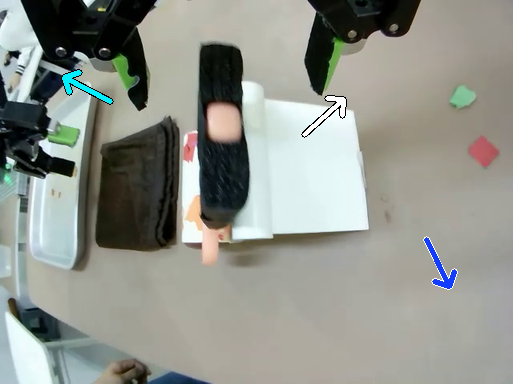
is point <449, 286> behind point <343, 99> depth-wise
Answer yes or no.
no

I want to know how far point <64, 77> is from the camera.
185.3 cm

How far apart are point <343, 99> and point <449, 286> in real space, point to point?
18.4 cm

